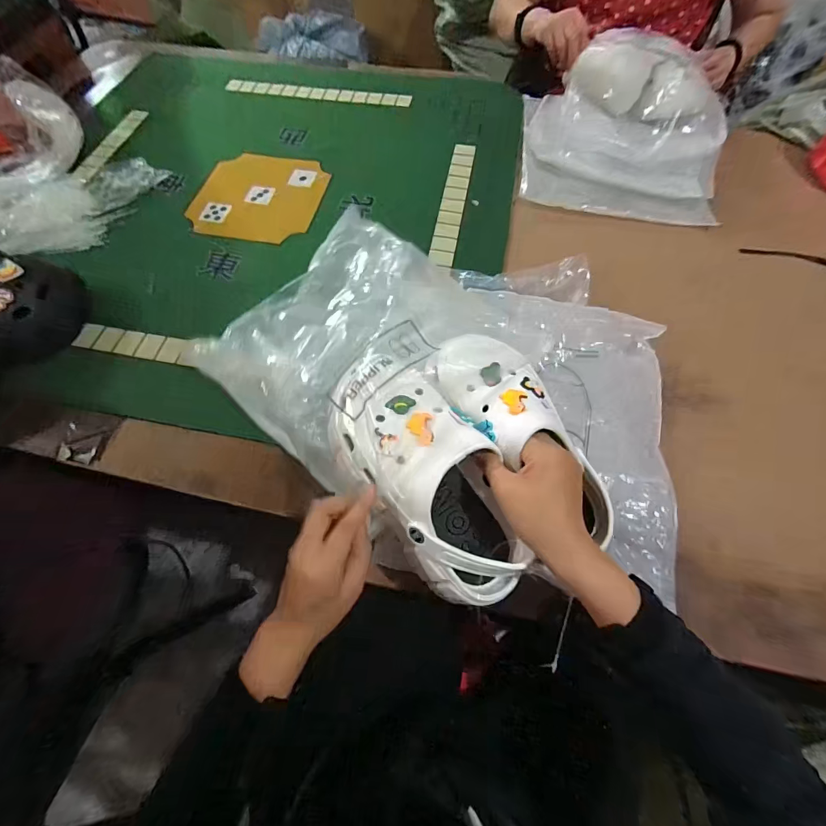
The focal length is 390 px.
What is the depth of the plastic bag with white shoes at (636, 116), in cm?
70.3
